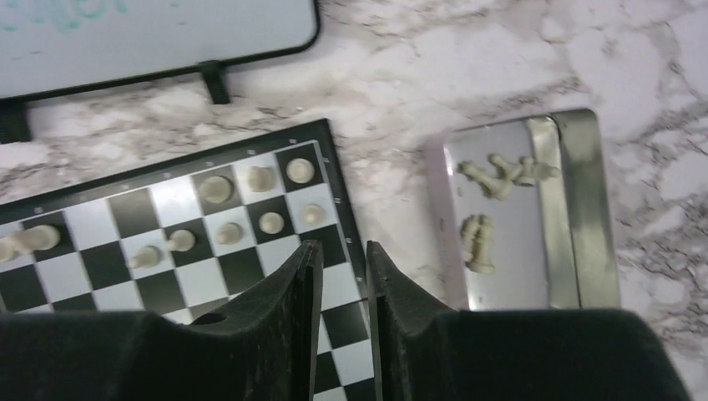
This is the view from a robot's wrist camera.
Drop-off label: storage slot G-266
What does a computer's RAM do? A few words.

Temporarily holds data in use

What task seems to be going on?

Setting up chess pieces

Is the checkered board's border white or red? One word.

Black

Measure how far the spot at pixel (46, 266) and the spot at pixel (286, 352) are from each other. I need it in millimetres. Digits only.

284

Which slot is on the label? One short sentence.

The label says slot G-266.

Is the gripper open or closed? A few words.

Slightly open

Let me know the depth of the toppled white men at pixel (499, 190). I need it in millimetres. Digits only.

283

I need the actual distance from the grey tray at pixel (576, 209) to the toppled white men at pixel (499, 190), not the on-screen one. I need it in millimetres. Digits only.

72

